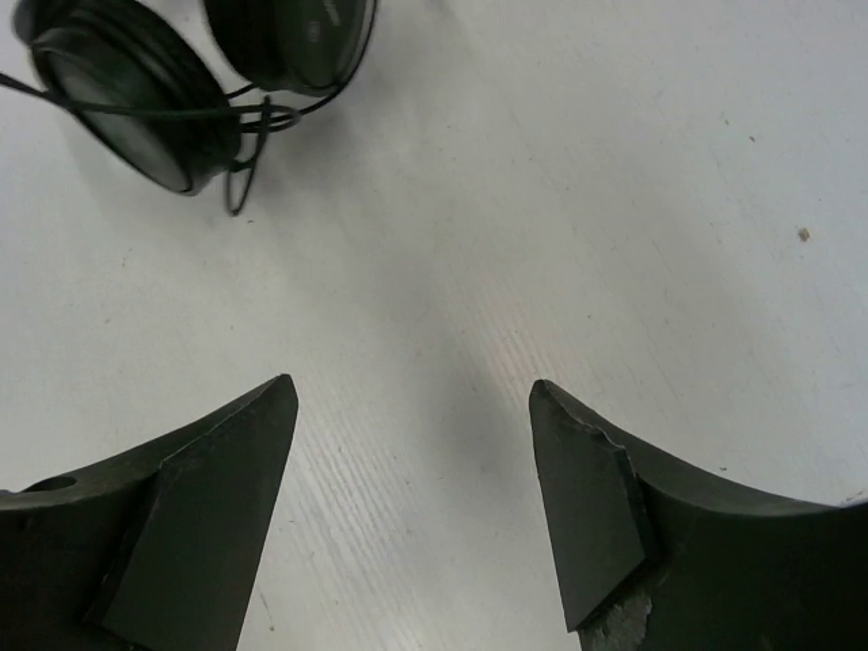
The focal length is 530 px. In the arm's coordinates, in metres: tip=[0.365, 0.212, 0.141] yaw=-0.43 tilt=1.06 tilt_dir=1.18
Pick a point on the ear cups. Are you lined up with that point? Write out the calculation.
Ear cups: pixel (129, 95)
Where the gripper would land, going straight down: (437, 407)
Error right in the picture: about -0.105 m
Error up in the picture: about 0.105 m
Picture right, in the arm's axes = (cos(yaw), sin(yaw)) = (cos(-0.43), sin(-0.43)) = (0.909, -0.417)
Picture up, in the arm's axes = (-sin(yaw), cos(yaw)) = (0.417, 0.909)
Move = error right * picture right + error up * picture up = -0.105 * (0.909, -0.417) + 0.105 * (0.417, 0.909) = (-0.052, 0.139) m
Goal = tip + move = (0.365, 0.212) + (-0.052, 0.139) = (0.313, 0.351) m
Length of the move = sqrt((-0.052)^2 + 0.139^2) = 0.148 m
Lined up (within 0.02 m)? 0.148 >= 0.02, so no
